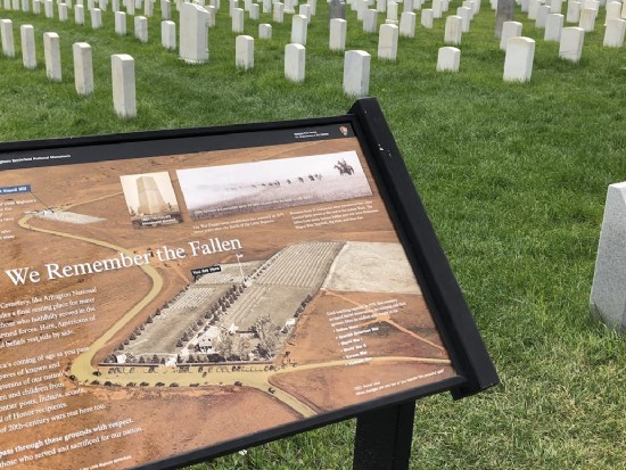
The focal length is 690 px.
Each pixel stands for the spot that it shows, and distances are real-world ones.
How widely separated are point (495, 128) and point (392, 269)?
6208 mm

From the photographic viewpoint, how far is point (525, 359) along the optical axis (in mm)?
3779

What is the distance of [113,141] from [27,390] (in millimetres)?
785

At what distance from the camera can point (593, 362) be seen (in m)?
3.79

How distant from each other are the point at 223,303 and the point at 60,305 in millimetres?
442

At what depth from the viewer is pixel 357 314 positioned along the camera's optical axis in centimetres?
212

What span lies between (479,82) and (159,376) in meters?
9.40

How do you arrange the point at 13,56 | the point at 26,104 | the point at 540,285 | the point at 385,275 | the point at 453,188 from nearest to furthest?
the point at 385,275, the point at 540,285, the point at 453,188, the point at 26,104, the point at 13,56

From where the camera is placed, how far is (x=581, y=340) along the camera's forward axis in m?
3.91

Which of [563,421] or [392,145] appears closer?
[392,145]

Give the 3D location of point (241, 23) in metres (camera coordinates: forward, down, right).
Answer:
(15.88, -4.91, -1.65)

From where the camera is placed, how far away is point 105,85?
989cm

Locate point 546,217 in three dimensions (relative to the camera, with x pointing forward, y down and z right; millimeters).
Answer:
(5631, -137, 1844)

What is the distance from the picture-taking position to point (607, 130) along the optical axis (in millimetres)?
8077

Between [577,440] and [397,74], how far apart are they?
328 inches

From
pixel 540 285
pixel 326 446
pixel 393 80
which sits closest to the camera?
pixel 326 446

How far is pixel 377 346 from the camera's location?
81.8 inches

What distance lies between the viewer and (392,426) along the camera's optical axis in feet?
7.53

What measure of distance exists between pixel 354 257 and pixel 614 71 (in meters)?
10.7

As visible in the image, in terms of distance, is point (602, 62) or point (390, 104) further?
point (602, 62)

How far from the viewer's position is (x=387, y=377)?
204cm

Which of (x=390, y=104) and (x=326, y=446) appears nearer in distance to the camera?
(x=326, y=446)

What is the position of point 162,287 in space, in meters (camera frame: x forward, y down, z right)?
(1.89, 0.14, -0.42)
